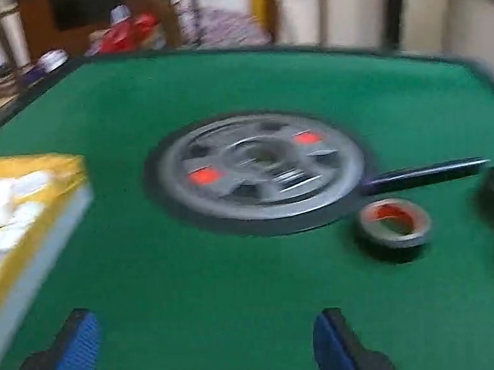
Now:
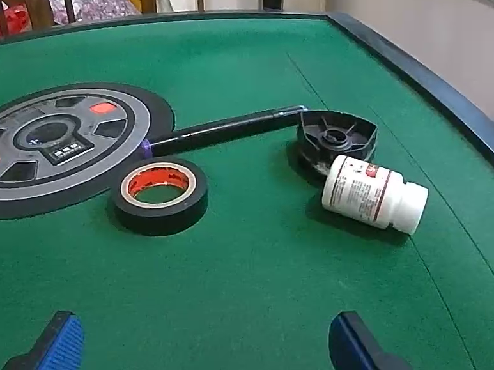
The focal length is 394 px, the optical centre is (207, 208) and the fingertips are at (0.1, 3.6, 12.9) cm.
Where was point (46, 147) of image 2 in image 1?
[264, 170]
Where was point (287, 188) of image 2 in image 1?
[480, 231]
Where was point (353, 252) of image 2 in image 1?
out of view
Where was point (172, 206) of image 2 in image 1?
[411, 239]
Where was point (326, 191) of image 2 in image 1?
out of view
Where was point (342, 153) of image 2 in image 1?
out of view
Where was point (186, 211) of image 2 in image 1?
[421, 245]
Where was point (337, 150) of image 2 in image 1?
out of view
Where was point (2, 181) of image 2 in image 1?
[228, 198]
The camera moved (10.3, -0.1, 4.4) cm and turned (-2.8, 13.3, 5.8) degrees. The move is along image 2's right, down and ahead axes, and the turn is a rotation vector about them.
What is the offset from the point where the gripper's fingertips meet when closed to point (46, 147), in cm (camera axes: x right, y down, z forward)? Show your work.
Same point in image 1: (264, 170)
Lens distortion: too large to triangulate
Depth by eye: about 31.7 cm
Right of the camera: about -13.9 cm
Down from the camera: about -5.3 cm
From the fingertips = (right, down, depth) - fingertips = (-13.9, -5.3, 31.7) - (0.1, 3.6, 12.9) = (-14.0, -8.9, 18.8) cm
Between the fingers? no
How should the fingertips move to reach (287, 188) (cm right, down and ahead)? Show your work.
Same point in image 1: (480, 231)
Lens distortion: too large to triangulate
Depth by eye: about 26.4 cm
Right of the camera: about 5.5 cm
Down from the camera: about -1.4 cm
From the fingertips = (right, down, depth) - fingertips = (5.5, -1.4, 26.4) - (0.1, 3.6, 12.9) = (5.4, -5.0, 13.5) cm
Between the fingers? no
